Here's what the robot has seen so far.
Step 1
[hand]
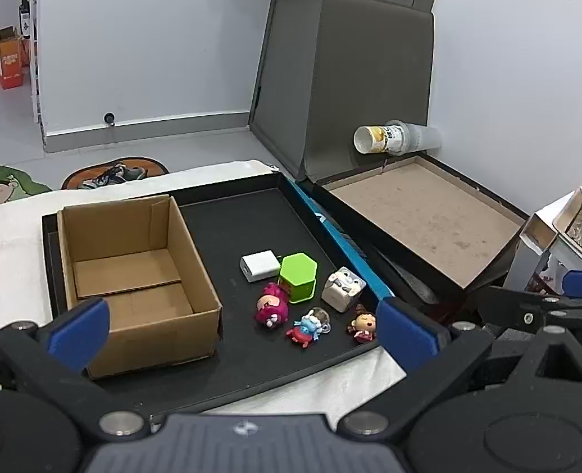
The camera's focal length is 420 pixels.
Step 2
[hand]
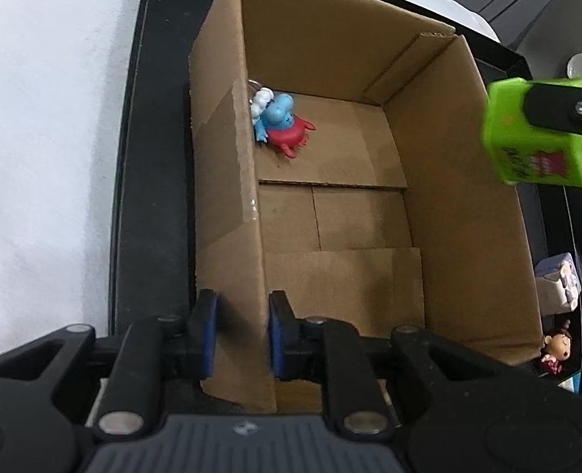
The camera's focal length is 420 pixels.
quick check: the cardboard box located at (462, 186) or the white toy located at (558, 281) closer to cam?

For the cardboard box located at (462, 186) versus the white toy located at (558, 281), closer to the camera is the cardboard box.

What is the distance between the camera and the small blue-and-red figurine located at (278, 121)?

The small blue-and-red figurine located at (278, 121) is at a depth of 0.243 m.

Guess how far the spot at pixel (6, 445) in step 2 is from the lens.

The estimated depth of the spot at pixel (6, 445) in step 2 from the camera is 0.047 m.

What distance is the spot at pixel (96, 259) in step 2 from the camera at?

From where the picture was taken, the spot at pixel (96, 259) in step 2 is about 0.205 m away.

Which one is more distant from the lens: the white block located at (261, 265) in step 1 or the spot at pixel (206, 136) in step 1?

Of the white block located at (261, 265) in step 1 and the spot at pixel (206, 136) in step 1, the one with the larger depth is the spot at pixel (206, 136) in step 1.

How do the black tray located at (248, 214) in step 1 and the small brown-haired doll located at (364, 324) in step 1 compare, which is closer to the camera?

Between the black tray located at (248, 214) in step 1 and the small brown-haired doll located at (364, 324) in step 1, the one that comes first in depth is the small brown-haired doll.

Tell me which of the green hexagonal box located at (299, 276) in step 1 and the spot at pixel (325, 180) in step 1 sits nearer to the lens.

When the green hexagonal box located at (299, 276) in step 1 and the spot at pixel (325, 180) in step 1 are compared by distance to the camera, the closer is the green hexagonal box located at (299, 276) in step 1.

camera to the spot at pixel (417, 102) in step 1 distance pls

The spot at pixel (417, 102) in step 1 lies at roughly 1.044 m from the camera.

